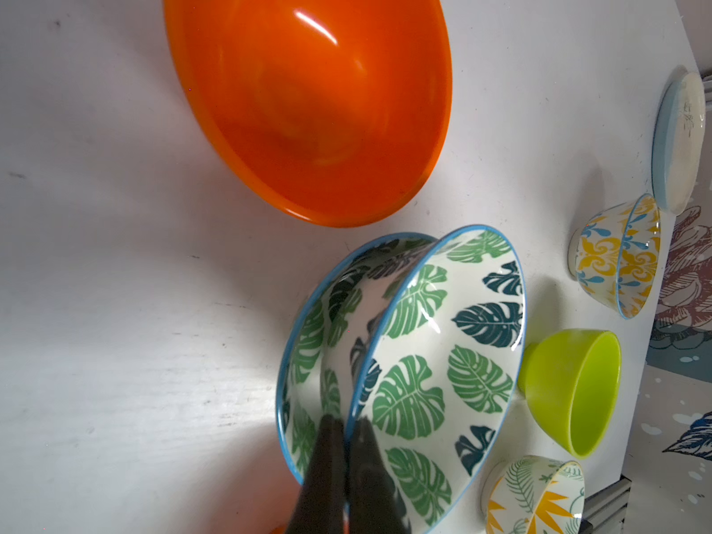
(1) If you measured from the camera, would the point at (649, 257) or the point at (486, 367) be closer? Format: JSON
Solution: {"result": "point at (486, 367)"}
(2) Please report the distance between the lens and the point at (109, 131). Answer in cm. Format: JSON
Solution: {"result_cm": 11.3}
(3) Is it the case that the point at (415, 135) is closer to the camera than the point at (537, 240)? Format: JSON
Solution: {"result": true}
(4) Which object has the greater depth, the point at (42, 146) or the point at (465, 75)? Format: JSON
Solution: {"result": "point at (465, 75)"}
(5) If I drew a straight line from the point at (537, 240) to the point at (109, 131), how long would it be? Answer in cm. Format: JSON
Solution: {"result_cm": 33.8}
